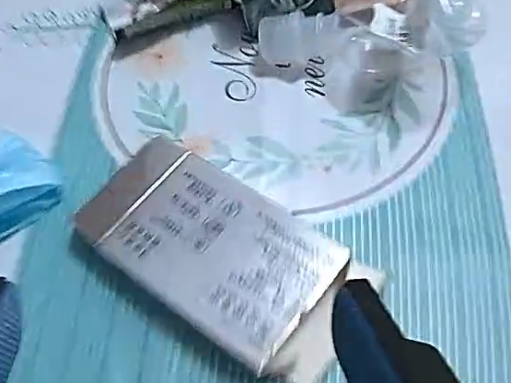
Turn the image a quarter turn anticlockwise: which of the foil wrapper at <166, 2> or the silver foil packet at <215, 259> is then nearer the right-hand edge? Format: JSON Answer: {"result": "the silver foil packet"}
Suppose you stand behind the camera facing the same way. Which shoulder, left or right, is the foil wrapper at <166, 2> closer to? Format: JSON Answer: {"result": "left"}
